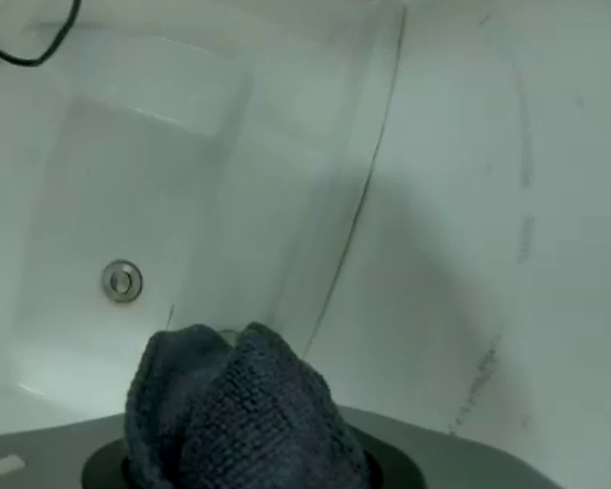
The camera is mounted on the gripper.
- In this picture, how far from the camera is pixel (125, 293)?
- The depth is 22.2 centimeters.
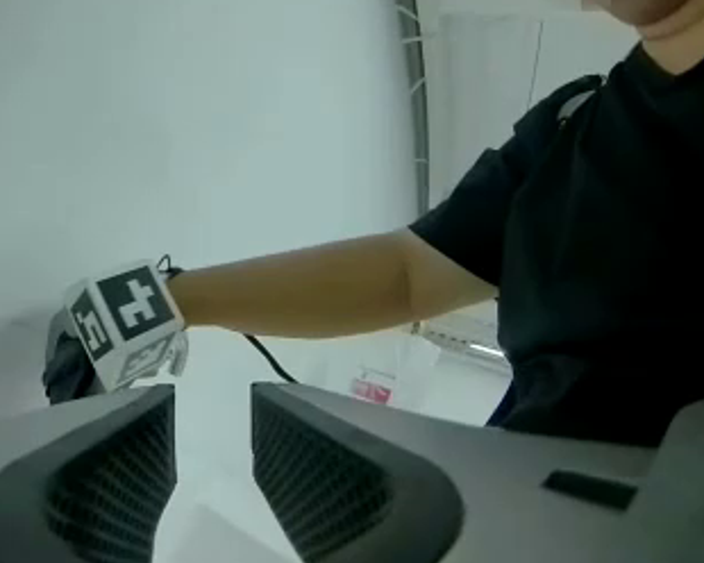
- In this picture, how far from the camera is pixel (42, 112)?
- The depth is 21.6 centimeters.
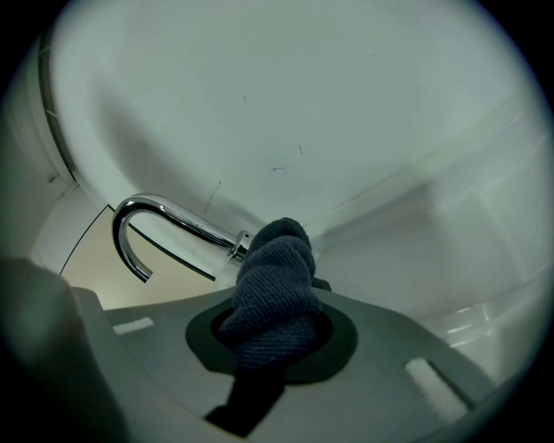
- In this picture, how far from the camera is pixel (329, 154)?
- The depth is 10.2 centimeters.
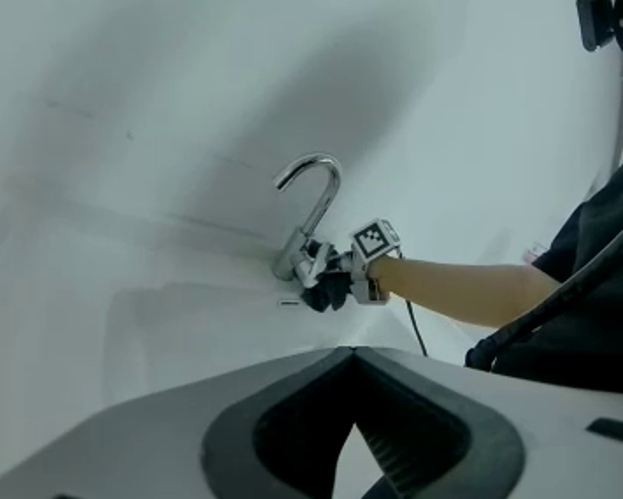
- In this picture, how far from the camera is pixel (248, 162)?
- The depth is 43.9 centimeters.
